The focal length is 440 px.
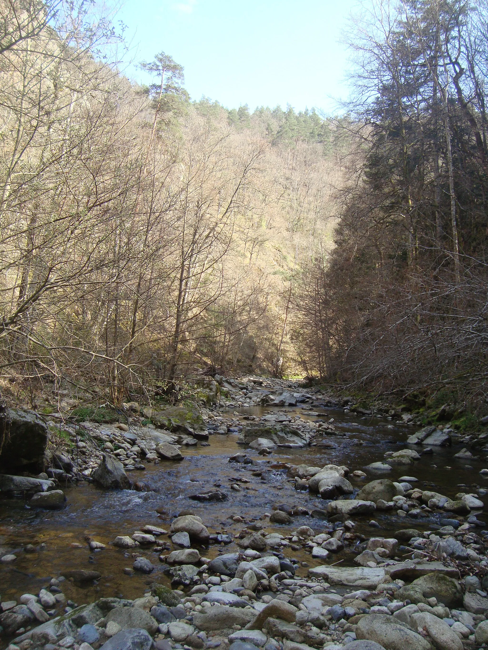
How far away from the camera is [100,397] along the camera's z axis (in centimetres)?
511

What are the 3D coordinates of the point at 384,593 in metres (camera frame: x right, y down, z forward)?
(1.02, 1.96, 3.18)

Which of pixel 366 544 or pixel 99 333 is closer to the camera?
pixel 366 544

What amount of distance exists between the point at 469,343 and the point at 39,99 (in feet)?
18.4

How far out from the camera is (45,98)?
187 inches

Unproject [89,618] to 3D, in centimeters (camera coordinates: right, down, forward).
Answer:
(-96, 182, 271)

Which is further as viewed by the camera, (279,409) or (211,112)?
(211,112)

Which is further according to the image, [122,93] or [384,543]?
[122,93]

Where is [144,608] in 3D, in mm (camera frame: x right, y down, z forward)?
(-657, 1876, 2893)

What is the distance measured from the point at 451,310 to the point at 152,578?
5685 mm

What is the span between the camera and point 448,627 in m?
2.66

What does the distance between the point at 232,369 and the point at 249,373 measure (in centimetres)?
765

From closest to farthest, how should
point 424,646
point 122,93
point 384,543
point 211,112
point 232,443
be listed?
point 424,646
point 384,543
point 122,93
point 232,443
point 211,112

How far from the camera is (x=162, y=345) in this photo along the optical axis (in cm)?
1027

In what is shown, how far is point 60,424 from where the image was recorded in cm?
519

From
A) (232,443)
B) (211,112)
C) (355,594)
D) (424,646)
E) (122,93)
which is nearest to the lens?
(424,646)

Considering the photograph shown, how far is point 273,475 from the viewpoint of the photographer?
659 cm

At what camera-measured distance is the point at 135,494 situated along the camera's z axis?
5340mm

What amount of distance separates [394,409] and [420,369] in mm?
7459

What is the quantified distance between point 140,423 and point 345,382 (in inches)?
497

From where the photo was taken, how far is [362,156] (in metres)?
15.0

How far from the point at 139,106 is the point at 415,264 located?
304 inches

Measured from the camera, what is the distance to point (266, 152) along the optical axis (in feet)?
39.8
